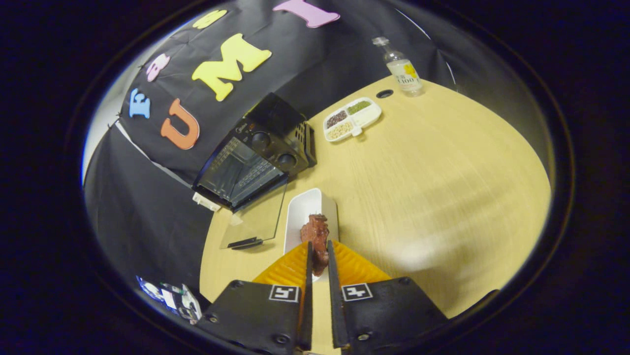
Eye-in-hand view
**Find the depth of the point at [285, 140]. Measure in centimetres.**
30.5cm

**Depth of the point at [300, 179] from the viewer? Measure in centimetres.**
39.4cm

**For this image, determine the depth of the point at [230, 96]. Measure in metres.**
0.559m

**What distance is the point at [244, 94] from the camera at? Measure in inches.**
22.3in

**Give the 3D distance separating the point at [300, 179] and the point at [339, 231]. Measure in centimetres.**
20.8cm

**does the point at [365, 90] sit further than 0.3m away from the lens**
yes

